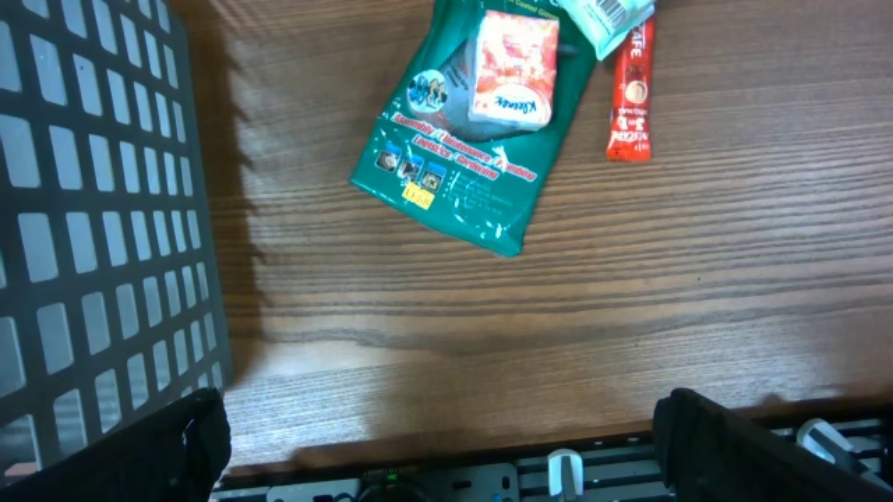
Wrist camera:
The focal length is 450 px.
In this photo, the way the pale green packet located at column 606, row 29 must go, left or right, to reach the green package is left.
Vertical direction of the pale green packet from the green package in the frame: up
